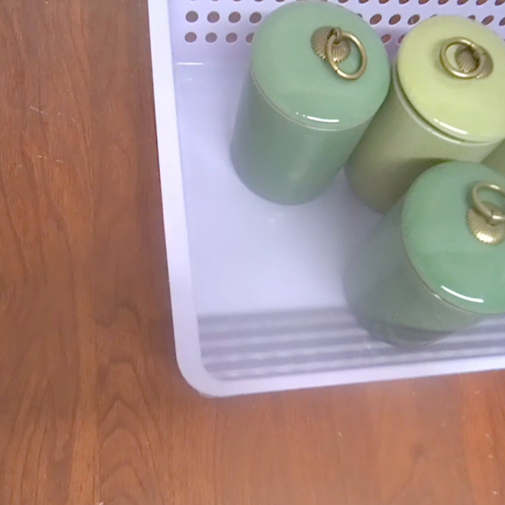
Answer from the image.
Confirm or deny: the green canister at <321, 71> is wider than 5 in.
nope
